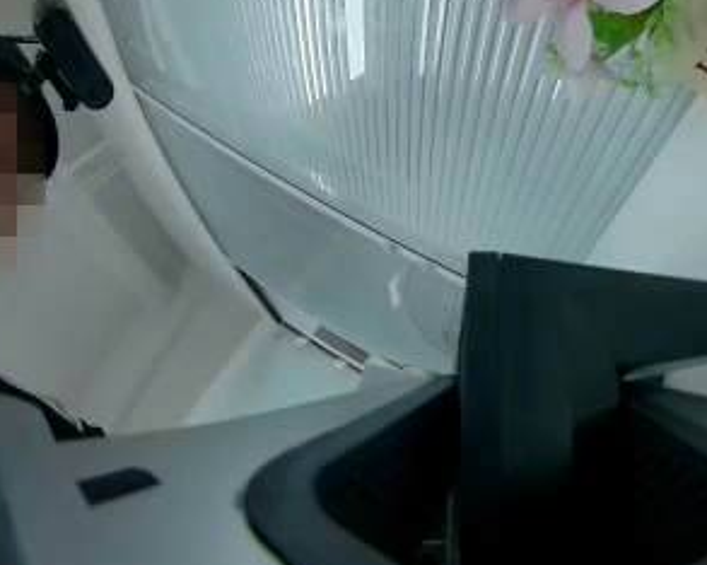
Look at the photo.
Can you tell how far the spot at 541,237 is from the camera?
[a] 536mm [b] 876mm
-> a
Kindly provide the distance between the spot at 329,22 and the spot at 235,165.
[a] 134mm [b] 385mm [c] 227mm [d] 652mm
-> d
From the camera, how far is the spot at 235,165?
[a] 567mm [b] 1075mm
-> b
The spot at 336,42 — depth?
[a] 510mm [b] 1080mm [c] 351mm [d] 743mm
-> a
